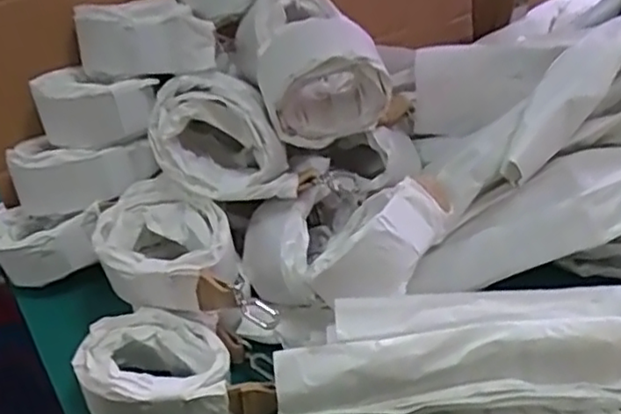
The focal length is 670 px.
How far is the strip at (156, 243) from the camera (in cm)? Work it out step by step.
Edges: (92, 242), (233, 243)
Real size ≈ 10.7 cm
Size in pixels = √((233 - 92)² + (243 - 242)²) = 141 px
Depth = focal length × real size / size in pixels = 670 × 10.7 / 141 = 50.8 cm
